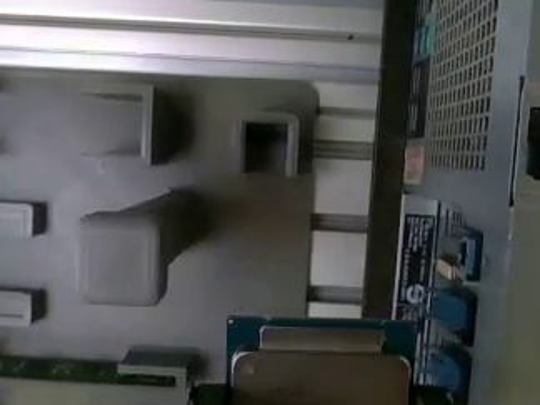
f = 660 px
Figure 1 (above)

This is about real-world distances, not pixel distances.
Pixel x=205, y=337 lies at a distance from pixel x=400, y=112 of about 0.157 meters.
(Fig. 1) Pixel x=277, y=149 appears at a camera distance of 0.334 meters.
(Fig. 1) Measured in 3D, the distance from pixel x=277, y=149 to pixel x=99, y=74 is 0.103 meters.
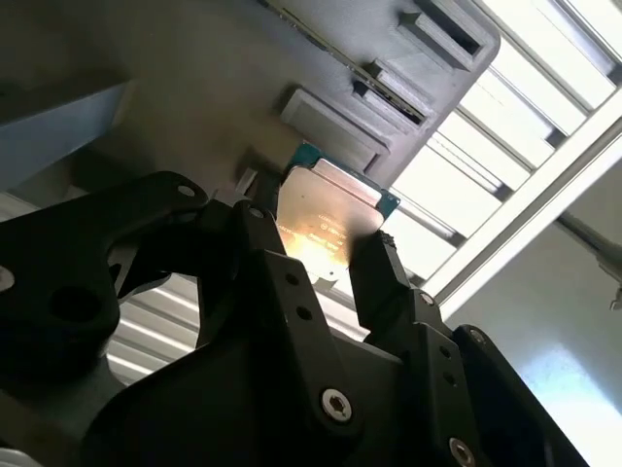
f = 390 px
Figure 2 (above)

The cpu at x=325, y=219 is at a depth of 0.143 meters.
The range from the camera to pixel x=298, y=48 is 0.184 meters.
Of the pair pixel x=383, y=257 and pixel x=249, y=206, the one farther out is pixel x=383, y=257.
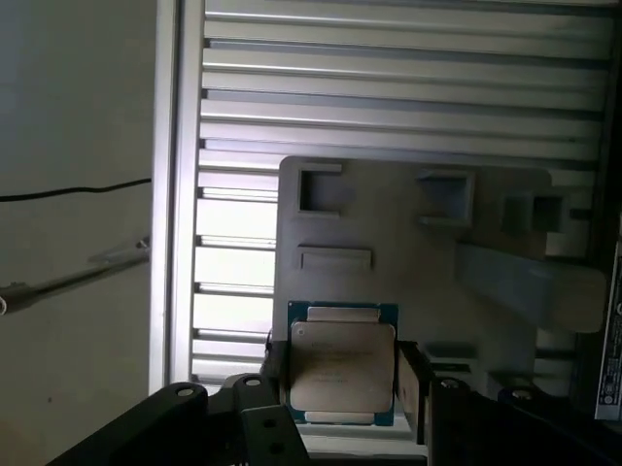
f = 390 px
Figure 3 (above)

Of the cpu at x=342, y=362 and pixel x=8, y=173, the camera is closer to the cpu at x=342, y=362.
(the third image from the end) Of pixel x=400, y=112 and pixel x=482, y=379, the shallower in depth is pixel x=482, y=379.
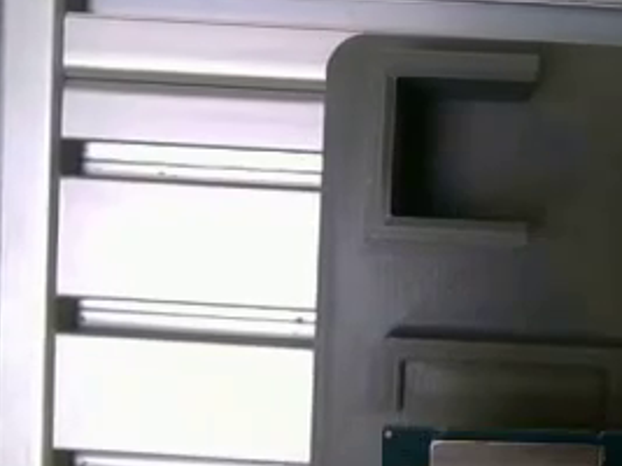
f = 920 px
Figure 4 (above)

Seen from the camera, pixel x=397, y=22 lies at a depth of 0.228 meters.
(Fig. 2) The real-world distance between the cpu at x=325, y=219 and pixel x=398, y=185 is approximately 0.100 meters.
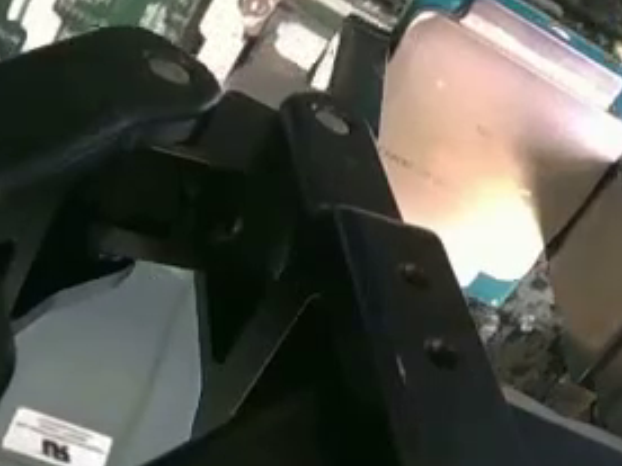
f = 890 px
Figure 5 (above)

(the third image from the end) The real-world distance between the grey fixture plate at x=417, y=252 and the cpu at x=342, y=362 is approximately 0.173 meters.
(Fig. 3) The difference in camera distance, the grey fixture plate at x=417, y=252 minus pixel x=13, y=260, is -0.860 meters.
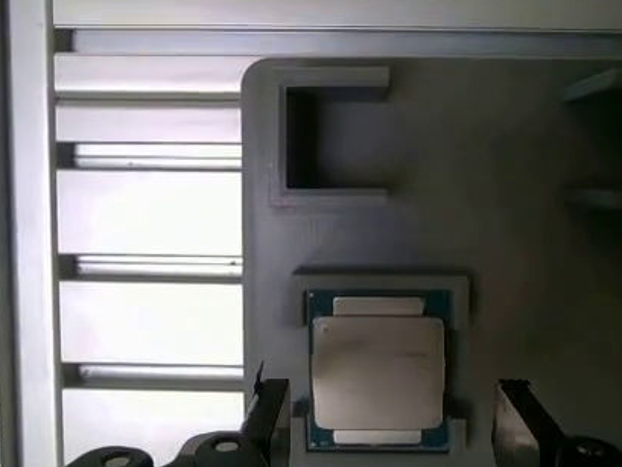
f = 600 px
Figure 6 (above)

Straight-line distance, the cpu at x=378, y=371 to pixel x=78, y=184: 0.122 meters.
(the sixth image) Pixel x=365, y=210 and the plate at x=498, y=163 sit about 0.047 meters from each other.
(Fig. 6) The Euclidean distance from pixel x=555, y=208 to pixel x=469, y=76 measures 0.053 meters.
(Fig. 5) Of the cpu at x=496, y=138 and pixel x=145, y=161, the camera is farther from the cpu at x=496, y=138.
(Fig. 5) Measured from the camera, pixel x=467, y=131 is 0.141 meters away.
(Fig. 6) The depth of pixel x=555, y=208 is 0.197 meters.
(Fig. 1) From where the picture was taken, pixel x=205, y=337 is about 0.355 meters away.
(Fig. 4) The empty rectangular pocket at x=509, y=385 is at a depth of 0.208 meters.
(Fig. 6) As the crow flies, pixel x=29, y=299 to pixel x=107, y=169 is 0.055 meters.
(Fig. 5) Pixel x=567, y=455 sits 0.083 meters from the camera.
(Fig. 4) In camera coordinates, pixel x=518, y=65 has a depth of 0.181 meters.
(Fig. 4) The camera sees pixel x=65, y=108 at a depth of 0.241 meters.
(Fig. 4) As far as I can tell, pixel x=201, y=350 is 0.238 meters from the camera.
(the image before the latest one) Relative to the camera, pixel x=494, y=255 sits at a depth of 0.154 meters.
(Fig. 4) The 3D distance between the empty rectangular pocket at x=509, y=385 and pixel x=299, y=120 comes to 0.083 meters.
